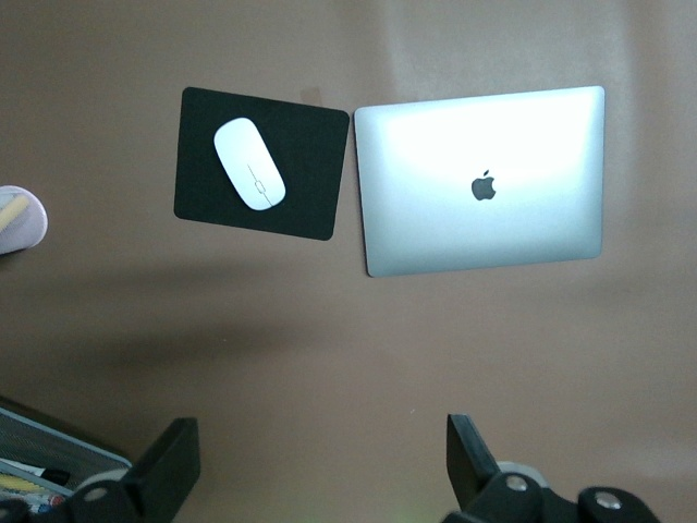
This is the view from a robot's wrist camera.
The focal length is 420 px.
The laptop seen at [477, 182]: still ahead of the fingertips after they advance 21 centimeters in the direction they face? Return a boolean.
true
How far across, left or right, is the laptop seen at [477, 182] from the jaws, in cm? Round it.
Estimate: 17 centimeters right.
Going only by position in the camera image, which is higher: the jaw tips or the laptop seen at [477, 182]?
In the camera image, the laptop seen at [477, 182] appears higher than the jaw tips.
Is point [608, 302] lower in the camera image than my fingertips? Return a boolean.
False.
